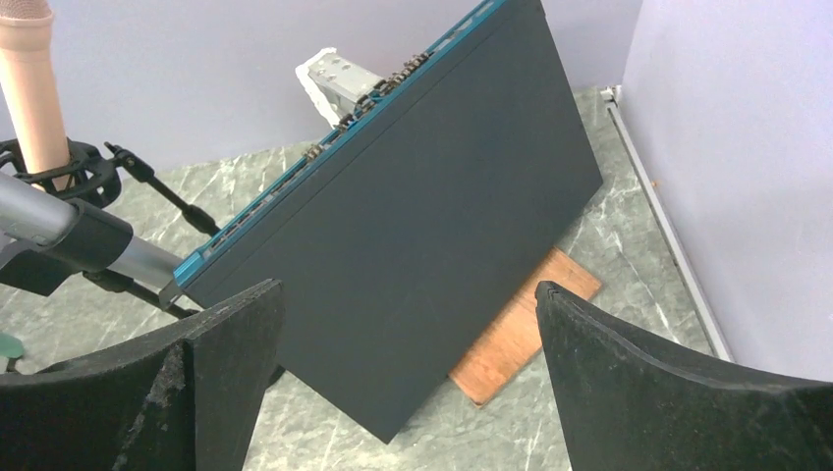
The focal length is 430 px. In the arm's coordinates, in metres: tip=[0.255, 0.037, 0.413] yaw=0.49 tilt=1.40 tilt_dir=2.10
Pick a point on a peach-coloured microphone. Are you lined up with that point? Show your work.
Peach-coloured microphone: at (27, 76)
Spot straight below the gripper: (487, 423)
Error right in the image ≈ -0.322 m
Error up in the image ≈ 0.215 m
Image right, in the arm's axes = (cos(yaw), sin(yaw)) = (cos(0.49), sin(0.49)) = (0.882, 0.471)
Image up, in the arm's axes = (-sin(yaw), cos(yaw)) = (-0.471, 0.882)
Move = error right × image right + error up × image up = -0.322 × (0.882, 0.471) + 0.215 × (-0.471, 0.882) = (-0.385, 0.038) m
Goal = tip + move = (0.255, 0.037) + (-0.385, 0.038) = (-0.130, 0.075) m
Distance to move = √((-0.385)² + 0.038²) = 0.387 m
Lined up (within 0.02 m)? 0.387 ≥ 0.02, so no
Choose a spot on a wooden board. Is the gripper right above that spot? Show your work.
Wooden board: at (504, 348)
Spot straight below the gripper: (487, 423)
Error right in the image ≈ 0.027 m
Error up in the image ≈ 0.082 m
Image right, in the arm's axes = (cos(yaw), sin(yaw)) = (cos(0.49), sin(0.49)) = (0.882, 0.471)
Image up, in the arm's axes = (-sin(yaw), cos(yaw)) = (-0.471, 0.882)
Move = error right × image right + error up × image up = 0.027 × (0.882, 0.471) + 0.082 × (-0.471, 0.882) = (-0.015, 0.085) m
Goal = tip + move = (0.255, 0.037) + (-0.015, 0.085) = (0.240, 0.122) m
Distance to move = √((-0.015)² + 0.085²) = 0.086 m
Lined up (within 0.02 m)? 0.086 ≥ 0.02, so no
